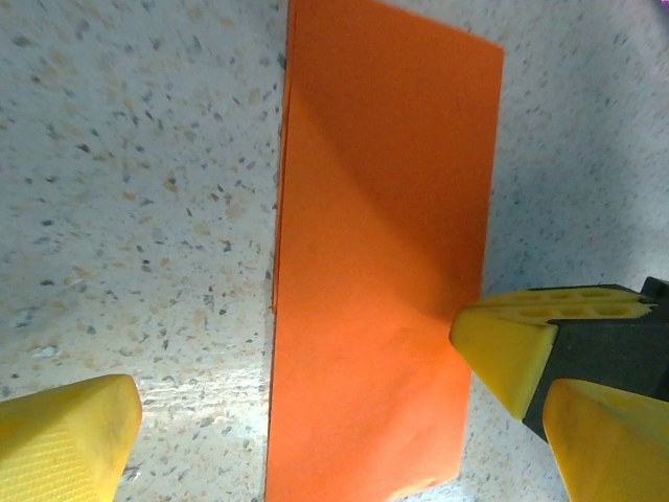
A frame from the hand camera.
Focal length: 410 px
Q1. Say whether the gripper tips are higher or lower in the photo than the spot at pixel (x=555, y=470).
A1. Higher

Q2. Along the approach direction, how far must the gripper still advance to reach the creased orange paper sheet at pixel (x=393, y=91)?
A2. 9.4cm

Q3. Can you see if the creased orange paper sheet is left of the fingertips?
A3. No

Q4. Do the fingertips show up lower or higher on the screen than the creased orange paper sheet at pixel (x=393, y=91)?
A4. Lower

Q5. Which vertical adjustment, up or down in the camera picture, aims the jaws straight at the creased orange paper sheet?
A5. Up

